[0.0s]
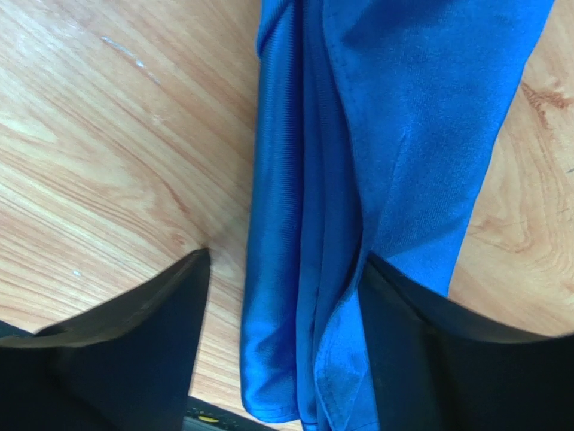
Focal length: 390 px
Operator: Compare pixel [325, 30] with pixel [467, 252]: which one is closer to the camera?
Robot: pixel [325, 30]
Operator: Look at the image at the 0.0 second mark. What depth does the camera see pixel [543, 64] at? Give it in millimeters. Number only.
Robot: 133
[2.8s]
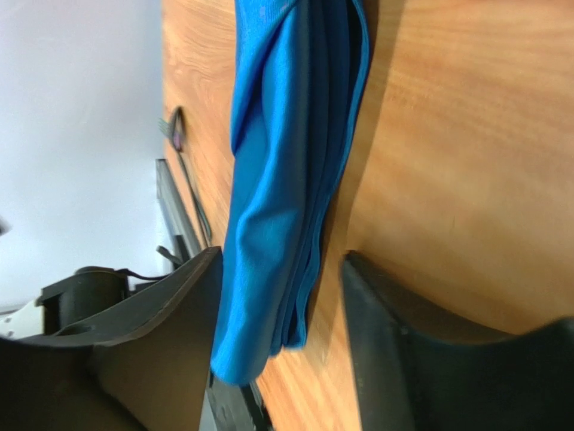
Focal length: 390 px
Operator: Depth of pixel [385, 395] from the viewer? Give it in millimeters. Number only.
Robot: 88
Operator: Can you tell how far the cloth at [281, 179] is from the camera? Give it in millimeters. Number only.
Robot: 141
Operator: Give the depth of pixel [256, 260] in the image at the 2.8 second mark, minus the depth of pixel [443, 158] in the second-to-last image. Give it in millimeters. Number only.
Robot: 24
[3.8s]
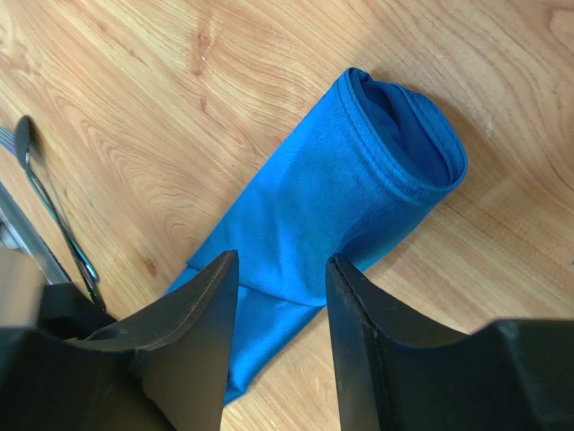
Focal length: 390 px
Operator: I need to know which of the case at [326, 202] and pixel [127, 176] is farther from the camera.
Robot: pixel [127, 176]
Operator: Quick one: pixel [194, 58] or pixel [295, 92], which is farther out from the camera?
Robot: pixel [194, 58]
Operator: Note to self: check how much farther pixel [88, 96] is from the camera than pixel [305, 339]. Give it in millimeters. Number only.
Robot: 75
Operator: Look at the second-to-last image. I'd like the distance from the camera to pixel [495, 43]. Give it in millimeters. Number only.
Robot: 91
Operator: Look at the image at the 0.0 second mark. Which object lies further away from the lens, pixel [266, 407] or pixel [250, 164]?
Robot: pixel [266, 407]
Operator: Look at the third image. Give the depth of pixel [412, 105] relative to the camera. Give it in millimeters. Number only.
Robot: 147
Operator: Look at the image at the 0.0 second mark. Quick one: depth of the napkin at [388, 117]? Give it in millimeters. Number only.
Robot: 121
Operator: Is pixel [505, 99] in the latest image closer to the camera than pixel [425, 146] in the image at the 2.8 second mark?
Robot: No.
